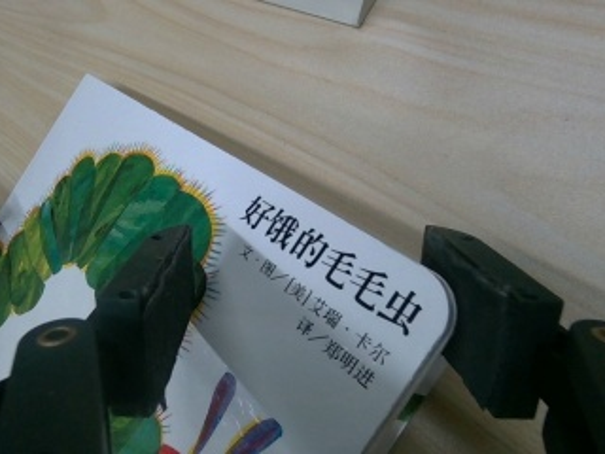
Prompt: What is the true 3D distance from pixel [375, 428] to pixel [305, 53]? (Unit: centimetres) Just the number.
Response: 13

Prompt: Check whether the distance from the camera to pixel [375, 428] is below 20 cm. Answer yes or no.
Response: yes

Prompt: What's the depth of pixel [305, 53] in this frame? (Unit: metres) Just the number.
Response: 0.15

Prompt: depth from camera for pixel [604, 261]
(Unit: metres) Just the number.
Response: 0.11

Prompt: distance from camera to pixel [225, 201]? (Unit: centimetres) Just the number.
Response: 11

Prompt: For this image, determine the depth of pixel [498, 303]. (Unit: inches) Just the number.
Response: 3

